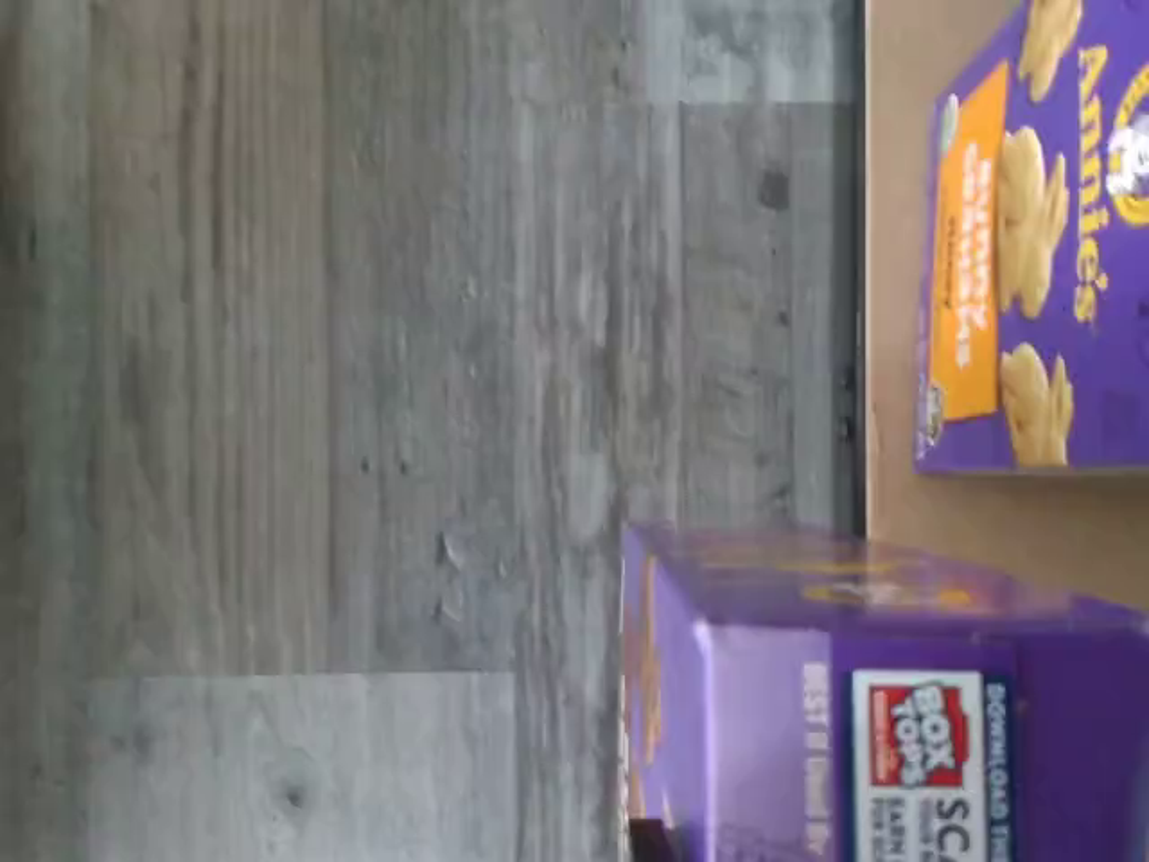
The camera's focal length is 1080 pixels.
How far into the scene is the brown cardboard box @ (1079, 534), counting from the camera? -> ~40.4 cm
